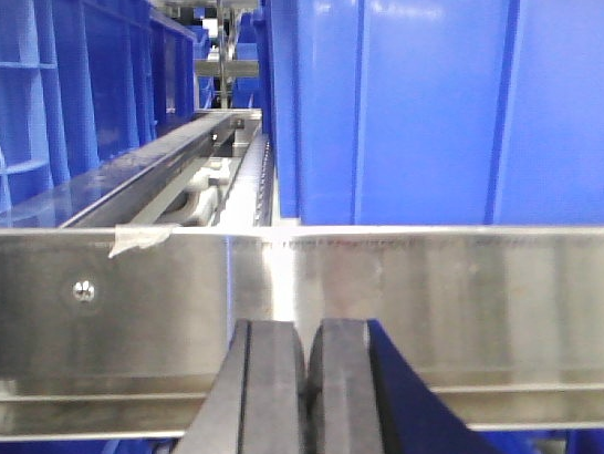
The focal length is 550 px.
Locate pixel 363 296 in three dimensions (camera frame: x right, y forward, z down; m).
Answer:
(0.027, 0.243, 0.031)

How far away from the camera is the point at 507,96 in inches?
9.47

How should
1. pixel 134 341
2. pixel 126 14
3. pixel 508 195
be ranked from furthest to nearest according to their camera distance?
1. pixel 126 14
2. pixel 508 195
3. pixel 134 341

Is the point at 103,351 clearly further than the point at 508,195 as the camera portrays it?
No

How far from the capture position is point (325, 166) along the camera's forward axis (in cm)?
25.7

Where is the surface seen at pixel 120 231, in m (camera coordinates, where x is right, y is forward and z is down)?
(-0.073, 0.222, 0.002)

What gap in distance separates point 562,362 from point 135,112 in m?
0.460

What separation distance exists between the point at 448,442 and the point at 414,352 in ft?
0.595

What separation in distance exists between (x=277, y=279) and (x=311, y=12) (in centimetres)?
11.6

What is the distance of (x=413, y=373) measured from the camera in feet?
0.312

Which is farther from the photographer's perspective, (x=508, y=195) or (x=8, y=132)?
(x=8, y=132)

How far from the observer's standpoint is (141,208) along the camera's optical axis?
0.362 metres

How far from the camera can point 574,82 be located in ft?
0.799

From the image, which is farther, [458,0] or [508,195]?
[508,195]

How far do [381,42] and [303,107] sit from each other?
0.044 m

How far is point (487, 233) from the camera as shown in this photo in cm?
23.1

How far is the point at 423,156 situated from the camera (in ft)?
0.831

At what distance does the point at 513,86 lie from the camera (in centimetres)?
23.9

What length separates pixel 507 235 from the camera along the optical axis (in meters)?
0.230

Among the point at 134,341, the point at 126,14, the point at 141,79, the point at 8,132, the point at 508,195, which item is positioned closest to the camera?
the point at 134,341

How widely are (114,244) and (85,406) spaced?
71mm

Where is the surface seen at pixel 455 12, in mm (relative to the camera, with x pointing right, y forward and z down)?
(66, 234, -92)

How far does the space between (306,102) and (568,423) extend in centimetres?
18.5
